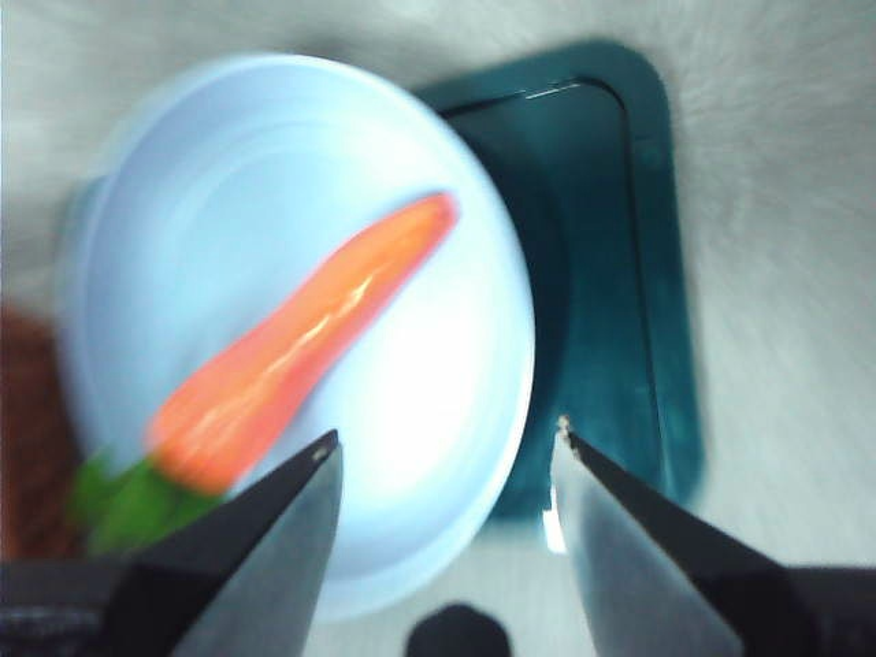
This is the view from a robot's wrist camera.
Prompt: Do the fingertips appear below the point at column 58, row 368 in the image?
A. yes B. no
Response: A

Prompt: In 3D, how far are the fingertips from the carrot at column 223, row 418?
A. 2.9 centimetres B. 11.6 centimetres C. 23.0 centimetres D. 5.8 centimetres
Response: B

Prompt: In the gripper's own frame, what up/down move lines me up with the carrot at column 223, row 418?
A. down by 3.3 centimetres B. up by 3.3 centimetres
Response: A

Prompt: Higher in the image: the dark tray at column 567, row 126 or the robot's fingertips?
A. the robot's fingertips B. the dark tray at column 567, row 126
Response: B

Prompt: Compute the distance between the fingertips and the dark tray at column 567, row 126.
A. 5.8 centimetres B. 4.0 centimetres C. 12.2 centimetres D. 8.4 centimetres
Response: C

